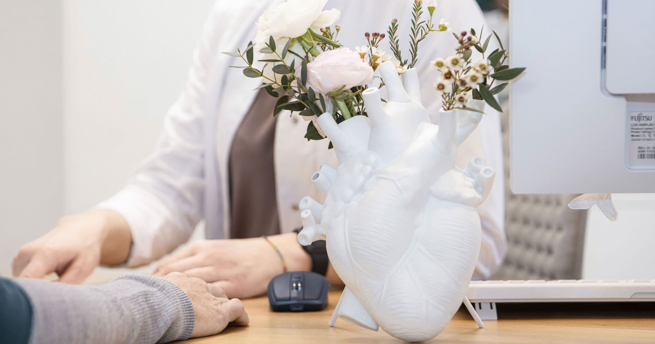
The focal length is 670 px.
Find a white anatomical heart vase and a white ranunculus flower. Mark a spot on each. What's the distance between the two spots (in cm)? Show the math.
White anatomical heart vase: pixel (400, 211), depth ≈ 55.4 cm
White ranunculus flower: pixel (337, 71), depth ≈ 57.4 cm
Gap in the image plane ≈ 13.0 cm
Depth gap = 57.4 - 55.4 = 2.0 cm
Distance = √(gap in the image plane² + depth gap²) = √(13.0² + 2.0²) = 13.2 cm
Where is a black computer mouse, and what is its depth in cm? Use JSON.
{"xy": [298, 291], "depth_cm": 78.2}
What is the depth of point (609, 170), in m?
0.611
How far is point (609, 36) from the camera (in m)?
0.600
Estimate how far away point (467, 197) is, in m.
0.568
